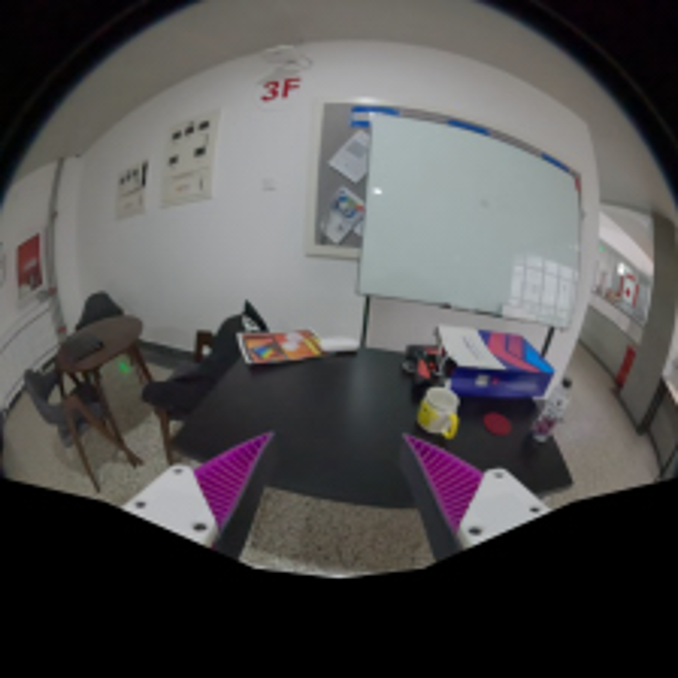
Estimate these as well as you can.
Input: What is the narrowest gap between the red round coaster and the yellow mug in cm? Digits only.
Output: 12.9
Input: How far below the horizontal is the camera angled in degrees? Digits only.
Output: 27
